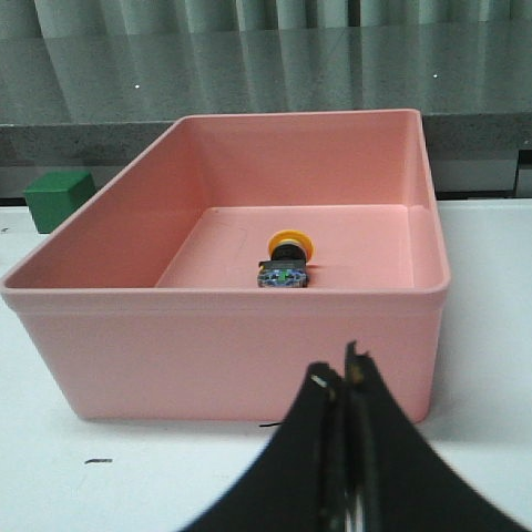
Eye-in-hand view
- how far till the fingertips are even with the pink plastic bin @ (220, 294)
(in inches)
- about 6.1 inches
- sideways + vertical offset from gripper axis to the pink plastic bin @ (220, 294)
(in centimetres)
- 6.1 centimetres left, then 4.6 centimetres down
